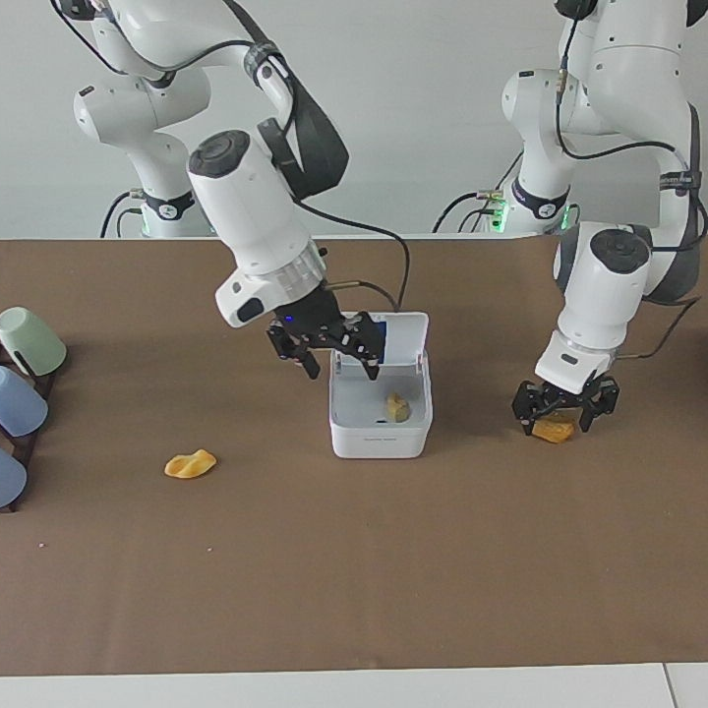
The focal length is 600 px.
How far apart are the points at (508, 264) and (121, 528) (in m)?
0.85
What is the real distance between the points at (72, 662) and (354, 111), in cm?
146.9
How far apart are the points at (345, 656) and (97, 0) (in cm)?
89.3
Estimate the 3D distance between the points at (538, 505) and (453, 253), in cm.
54.4
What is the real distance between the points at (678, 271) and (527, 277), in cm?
42.5
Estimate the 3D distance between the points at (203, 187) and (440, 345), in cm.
60.1
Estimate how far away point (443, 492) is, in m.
0.93
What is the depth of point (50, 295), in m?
1.14
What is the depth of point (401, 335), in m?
0.90
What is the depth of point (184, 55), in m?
0.72
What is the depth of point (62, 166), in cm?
181.4
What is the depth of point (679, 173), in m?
0.77
